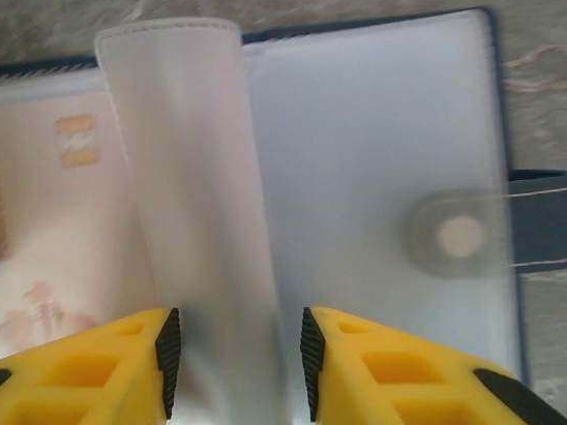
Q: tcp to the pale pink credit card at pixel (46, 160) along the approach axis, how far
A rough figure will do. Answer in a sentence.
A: The axial distance from the jaws to the pale pink credit card at pixel (46, 160) is 0.02 metres.
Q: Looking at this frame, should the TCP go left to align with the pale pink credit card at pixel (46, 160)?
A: yes
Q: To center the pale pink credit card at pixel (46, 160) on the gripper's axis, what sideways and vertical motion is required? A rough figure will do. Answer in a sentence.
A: The alignment correction needed for the pale pink credit card at pixel (46, 160) in the gripper frame is 0.05 metres left and 0.03 metres up.
